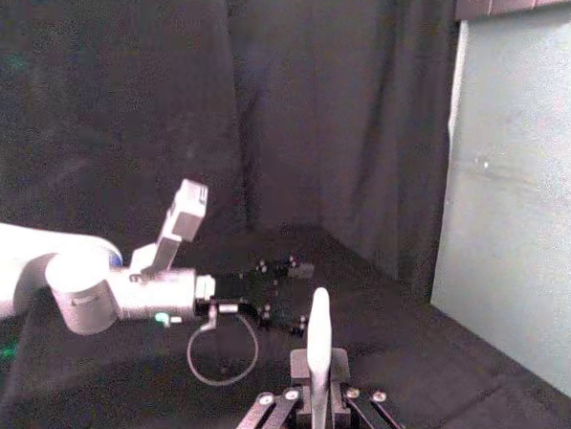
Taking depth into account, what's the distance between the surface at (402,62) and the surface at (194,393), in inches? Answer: Approximately 30.5 in
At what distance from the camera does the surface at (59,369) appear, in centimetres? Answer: Approximately 49.3 cm
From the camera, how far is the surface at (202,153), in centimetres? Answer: Approximately 82.3 cm
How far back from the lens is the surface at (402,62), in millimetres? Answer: Approximately 842 mm
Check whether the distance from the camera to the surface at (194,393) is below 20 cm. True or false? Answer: False
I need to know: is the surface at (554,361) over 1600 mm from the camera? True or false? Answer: False
